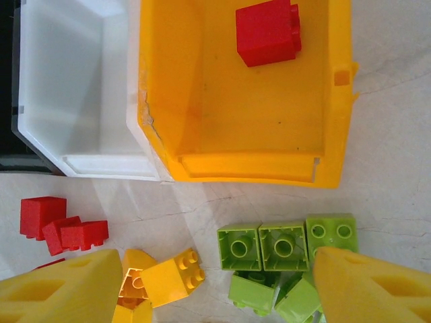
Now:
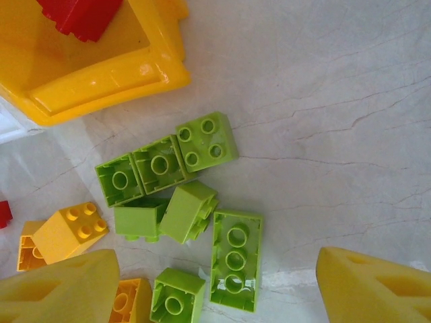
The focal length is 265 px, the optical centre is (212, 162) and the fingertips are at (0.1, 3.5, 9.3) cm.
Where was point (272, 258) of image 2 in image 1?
out of view
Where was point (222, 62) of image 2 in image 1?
[359, 166]
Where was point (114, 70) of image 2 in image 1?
[270, 162]
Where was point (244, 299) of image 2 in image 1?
out of view
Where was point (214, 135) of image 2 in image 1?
[347, 241]
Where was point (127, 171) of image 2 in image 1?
[247, 242]
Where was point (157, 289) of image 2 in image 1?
out of view
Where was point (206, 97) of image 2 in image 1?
[334, 193]
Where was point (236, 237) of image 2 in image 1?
out of view
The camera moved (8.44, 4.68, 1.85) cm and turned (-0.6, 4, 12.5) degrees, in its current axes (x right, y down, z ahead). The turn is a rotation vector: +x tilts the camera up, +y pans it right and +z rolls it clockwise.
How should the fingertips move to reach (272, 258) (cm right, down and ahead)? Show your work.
In image 1: out of view, so can't triangulate
Estimated depth ≈ 17.7 cm
Right of the camera = (x − centre x) × depth ÷ focal length = (272 − 212) × 17.7 ÷ 265 = 4.0 cm
Down from the camera = (y − centre y) × depth ÷ focal length = (258 − 162) × 17.7 ÷ 265 = 6.4 cm
From the fingertips = (right, down, depth) − fingertips = (4.0, 6.4, 17.7) − (0.1, 3.5, 9.3) = (3.9, 2.9, 8.4) cm
If I closed now, would that point be between the fingertips? no
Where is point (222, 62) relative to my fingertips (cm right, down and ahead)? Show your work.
In image 1: (359, 166)
Lens distortion: small
Without the rotation = (359, 166) rotated by (0.6, -4, -12.5) degrees = (333, 134)
Shift in x = 333 − 222 = 111 px
Pixels from centre = 333 − 212 = 121 px
Depth = (focal length × move right − pixels from centre × move ahead) ÷ shift = (265 × 8.44 − 121 × 1.85) ÷ 111 = (2236.6 − 223.85) ÷ 111 = 2012.75 ÷ 111 = 18.1 cm
Right of the camera = (x − centre x) × depth ÷ focal length = (222 − 212) × 18.1 ÷ 265 = 0.7 cm
Down from the camera = (y − centre y) × depth ÷ focal length = (62 − 162) × 18.1 ÷ 265 = -6.8 cm
From the fingertips = (right, down, depth) − fingertips = (0.7, -6.8, 18.1) − (0.1, 3.5, 9.3) = (0.6, -10.3, 8.8) cm
If I closed now, would that point be between the fingertips? no
